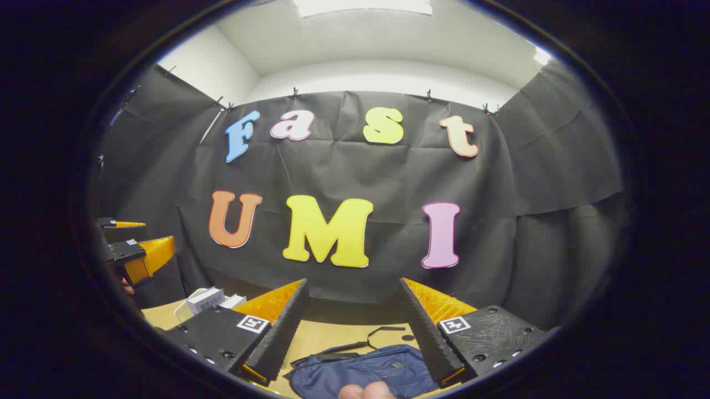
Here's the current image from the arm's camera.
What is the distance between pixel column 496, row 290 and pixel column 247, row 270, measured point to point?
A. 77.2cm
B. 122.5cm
B. 122.5cm

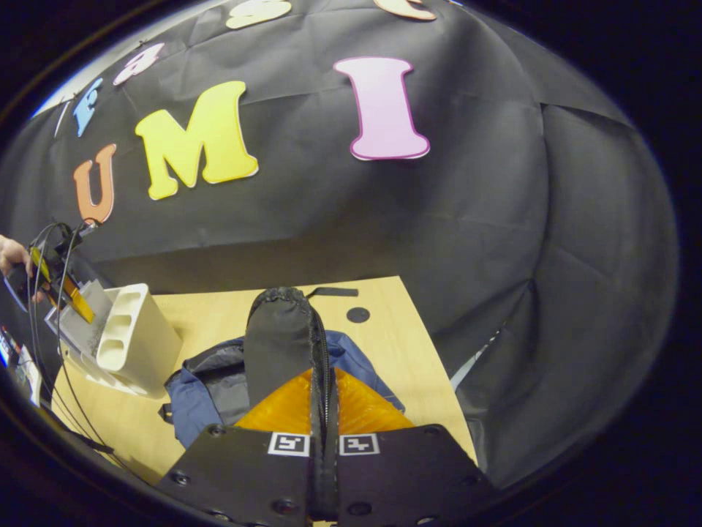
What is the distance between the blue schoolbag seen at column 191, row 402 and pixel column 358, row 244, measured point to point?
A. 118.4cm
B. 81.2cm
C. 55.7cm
C. 55.7cm

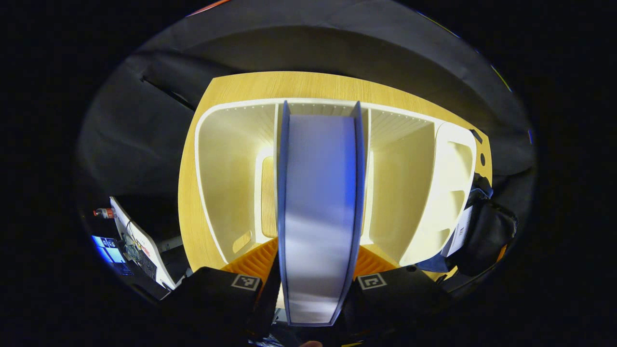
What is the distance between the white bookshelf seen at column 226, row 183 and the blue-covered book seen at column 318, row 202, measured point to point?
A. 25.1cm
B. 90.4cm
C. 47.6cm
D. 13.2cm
D. 13.2cm

